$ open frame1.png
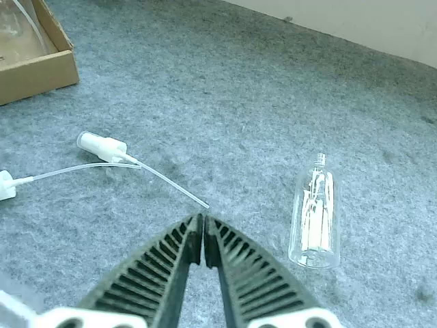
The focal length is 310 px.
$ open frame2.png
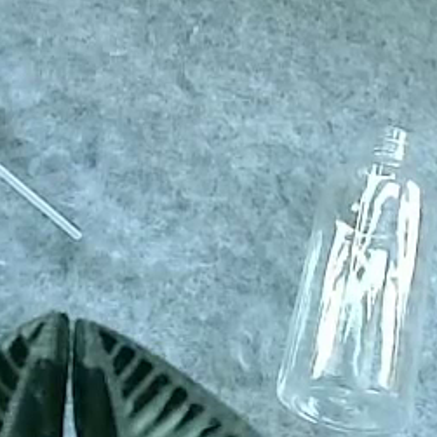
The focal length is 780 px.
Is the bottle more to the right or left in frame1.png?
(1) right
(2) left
1
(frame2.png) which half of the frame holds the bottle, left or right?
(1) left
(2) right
2
